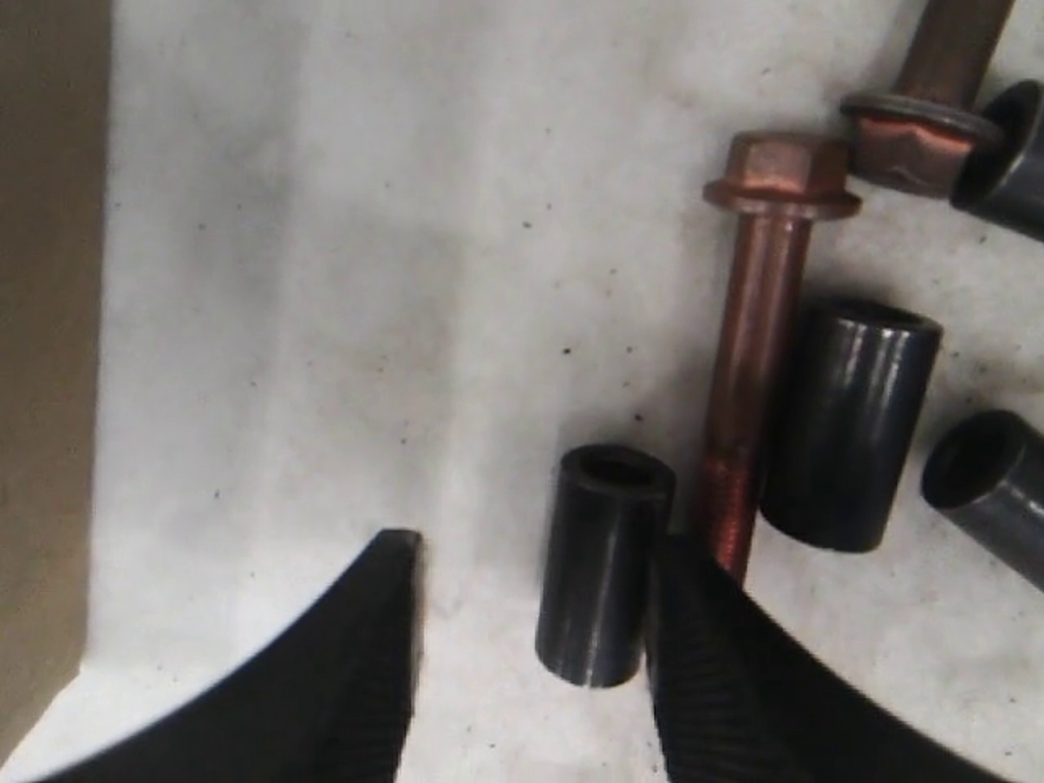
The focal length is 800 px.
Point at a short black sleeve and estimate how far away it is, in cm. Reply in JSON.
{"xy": [604, 563], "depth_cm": 12.2}
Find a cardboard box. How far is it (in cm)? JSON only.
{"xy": [46, 327], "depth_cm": 11.9}
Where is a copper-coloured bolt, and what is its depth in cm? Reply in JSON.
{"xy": [767, 327], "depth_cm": 11.2}
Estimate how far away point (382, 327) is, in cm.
13.1
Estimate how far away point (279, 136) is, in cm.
12.4
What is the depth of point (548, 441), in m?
0.134
